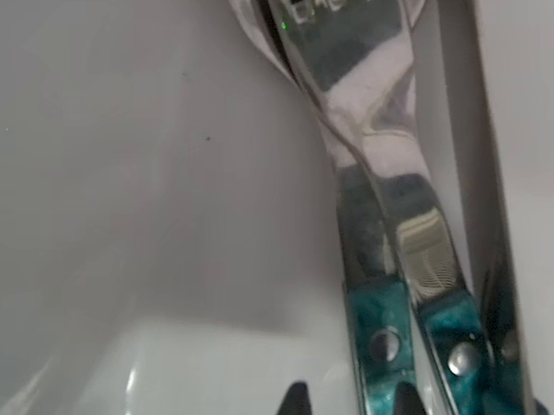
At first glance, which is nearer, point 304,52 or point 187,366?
point 304,52

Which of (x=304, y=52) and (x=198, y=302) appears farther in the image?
(x=198, y=302)

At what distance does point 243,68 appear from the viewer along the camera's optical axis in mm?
97

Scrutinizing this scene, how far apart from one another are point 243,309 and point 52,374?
40 millimetres

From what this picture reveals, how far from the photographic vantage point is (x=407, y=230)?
101 mm

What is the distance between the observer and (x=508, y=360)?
103 millimetres

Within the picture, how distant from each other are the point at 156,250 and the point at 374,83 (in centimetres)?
5.4

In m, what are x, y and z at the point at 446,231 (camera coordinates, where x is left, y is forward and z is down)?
(-0.035, 0.100, 0.004)

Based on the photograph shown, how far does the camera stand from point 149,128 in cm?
10.2

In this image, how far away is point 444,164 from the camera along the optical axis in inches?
4.06

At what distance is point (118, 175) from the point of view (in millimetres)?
105

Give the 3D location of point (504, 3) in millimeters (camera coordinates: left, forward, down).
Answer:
(-47, 93, -40)

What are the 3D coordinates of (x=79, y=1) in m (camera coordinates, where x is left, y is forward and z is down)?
(0.035, 0.093, -0.036)

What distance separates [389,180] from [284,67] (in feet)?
0.097

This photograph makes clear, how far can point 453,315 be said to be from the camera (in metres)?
0.102

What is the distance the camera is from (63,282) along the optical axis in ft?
0.365

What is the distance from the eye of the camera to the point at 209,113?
99 mm

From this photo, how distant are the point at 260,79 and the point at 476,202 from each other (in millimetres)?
52

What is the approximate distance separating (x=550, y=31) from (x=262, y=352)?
9.1cm

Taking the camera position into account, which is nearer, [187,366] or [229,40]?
[229,40]

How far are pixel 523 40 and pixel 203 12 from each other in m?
0.066
